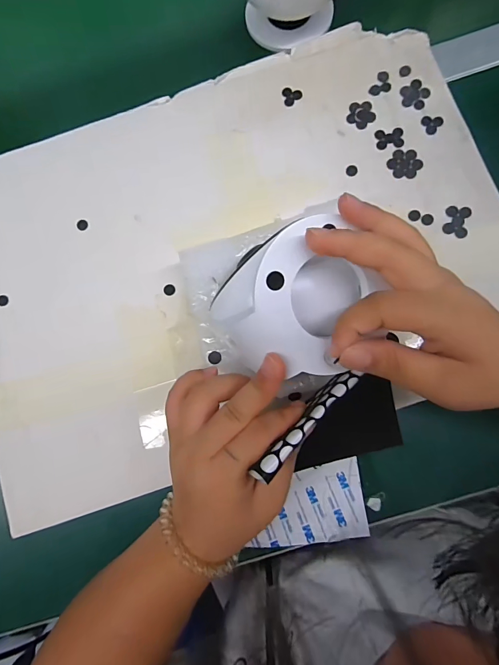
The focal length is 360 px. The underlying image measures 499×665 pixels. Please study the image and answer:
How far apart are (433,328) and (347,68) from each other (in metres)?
0.30

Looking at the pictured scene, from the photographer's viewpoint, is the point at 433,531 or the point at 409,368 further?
the point at 433,531

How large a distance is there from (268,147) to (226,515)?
0.31m

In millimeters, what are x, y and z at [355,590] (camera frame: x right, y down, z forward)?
(73, 177, 248)

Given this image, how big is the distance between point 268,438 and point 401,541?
0.16 metres

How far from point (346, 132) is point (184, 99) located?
6.28 inches

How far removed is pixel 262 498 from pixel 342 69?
38.0cm

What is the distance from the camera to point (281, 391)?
0.899ft

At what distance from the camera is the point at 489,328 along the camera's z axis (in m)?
0.18

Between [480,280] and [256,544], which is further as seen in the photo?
[480,280]

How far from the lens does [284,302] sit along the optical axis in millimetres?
189

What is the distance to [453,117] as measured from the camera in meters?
0.33

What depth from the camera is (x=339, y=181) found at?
1.083 feet

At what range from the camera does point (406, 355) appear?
183 mm

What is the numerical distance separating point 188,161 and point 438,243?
24.4 centimetres

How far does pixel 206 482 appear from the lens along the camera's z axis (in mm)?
195

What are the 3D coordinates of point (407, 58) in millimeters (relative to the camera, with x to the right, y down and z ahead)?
(148, -258, 338)

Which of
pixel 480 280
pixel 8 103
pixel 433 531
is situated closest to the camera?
pixel 433 531

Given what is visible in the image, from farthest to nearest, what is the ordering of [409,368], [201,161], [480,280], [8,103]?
[8,103], [201,161], [480,280], [409,368]

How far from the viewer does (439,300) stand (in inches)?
7.04

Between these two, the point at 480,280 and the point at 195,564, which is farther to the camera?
the point at 480,280

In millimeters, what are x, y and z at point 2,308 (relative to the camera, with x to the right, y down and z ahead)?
(-231, -23, 336)

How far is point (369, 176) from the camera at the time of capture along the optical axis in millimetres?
329
